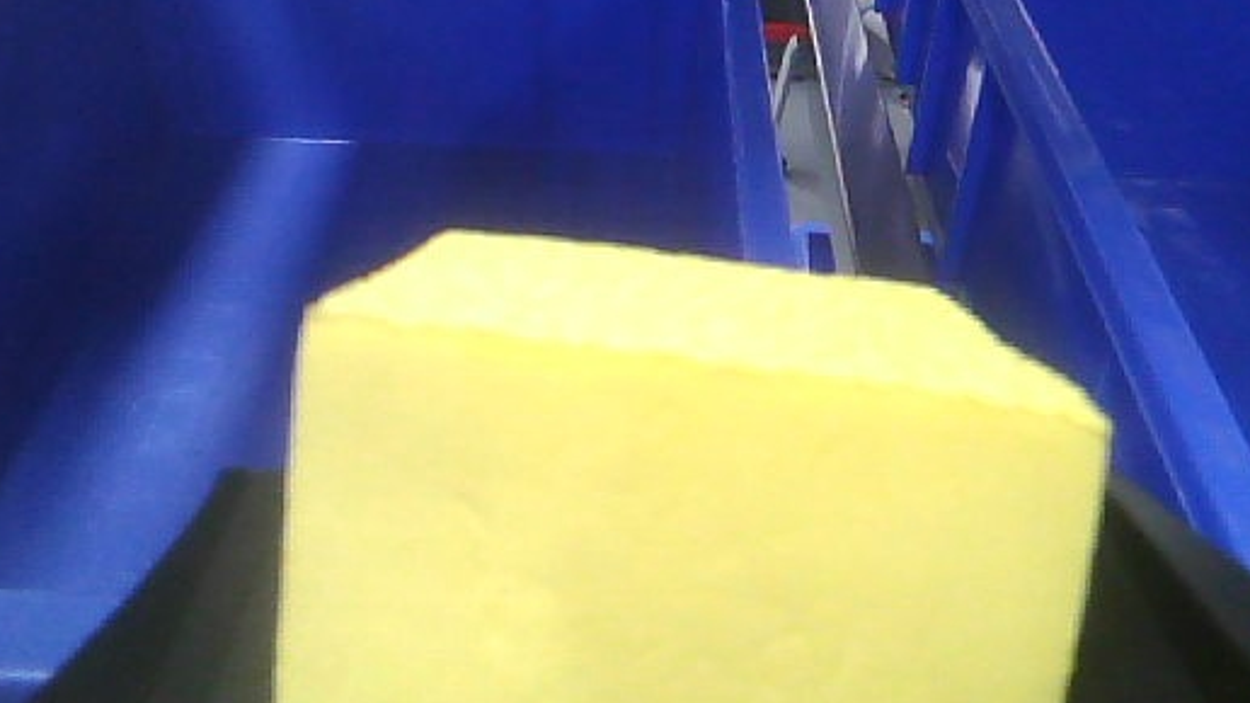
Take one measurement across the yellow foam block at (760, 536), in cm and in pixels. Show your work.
Actual size ≈ 5.3 cm
Opposite edges: (284, 536), (1096, 536)
Size in pixels = 1096 - 284 = 812 px
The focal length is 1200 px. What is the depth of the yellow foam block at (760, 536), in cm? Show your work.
Depth = focal length × actual size / size in pixels = 1200 × 5.3 / 812 = 7.8 cm
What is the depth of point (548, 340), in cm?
7.4
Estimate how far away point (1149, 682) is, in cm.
8.4
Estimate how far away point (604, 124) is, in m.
0.699
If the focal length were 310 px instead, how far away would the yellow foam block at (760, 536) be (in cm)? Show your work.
Depth = focal length × actual size / size in pixels = 310 × 5.3 / 812 = 2.0 cm
